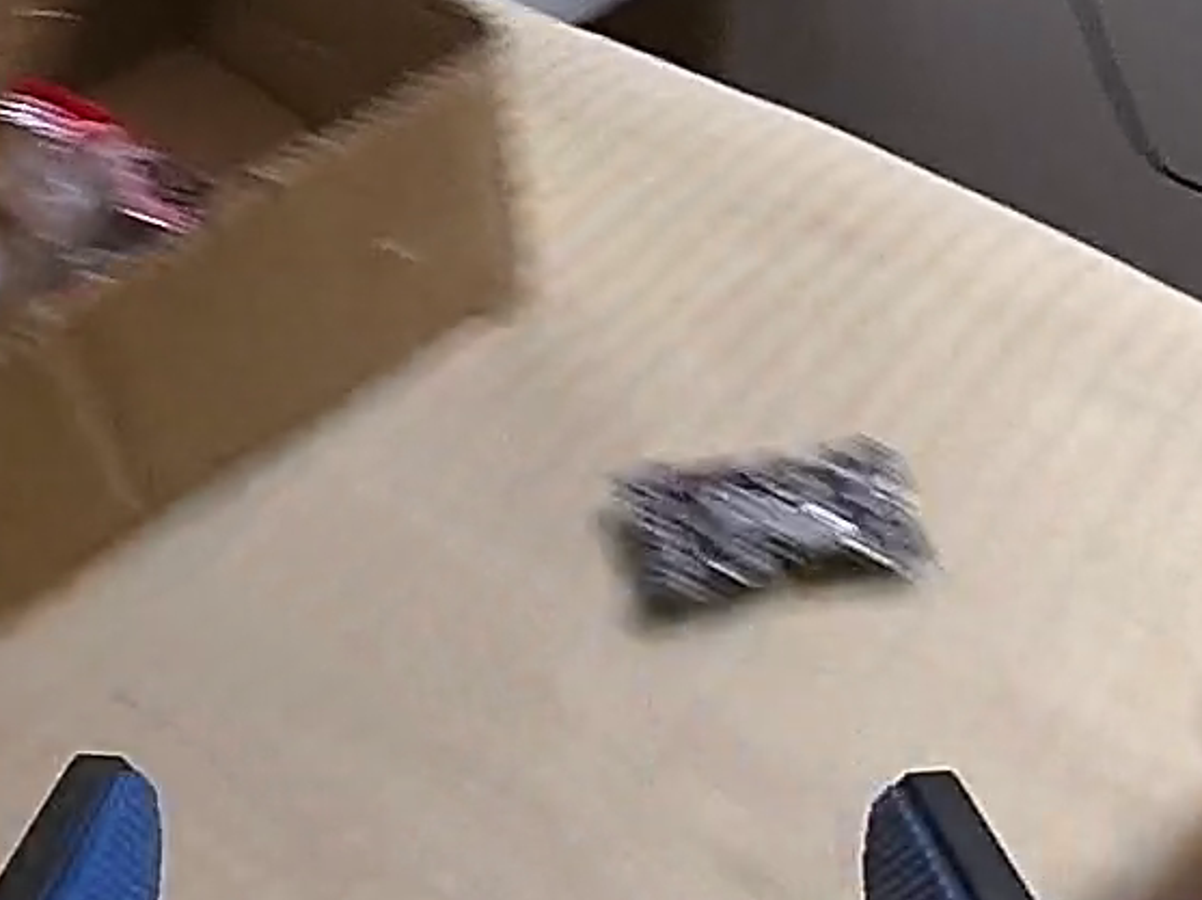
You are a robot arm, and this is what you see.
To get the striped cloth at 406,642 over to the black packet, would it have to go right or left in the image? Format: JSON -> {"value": "right"}
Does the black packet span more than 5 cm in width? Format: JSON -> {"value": false}
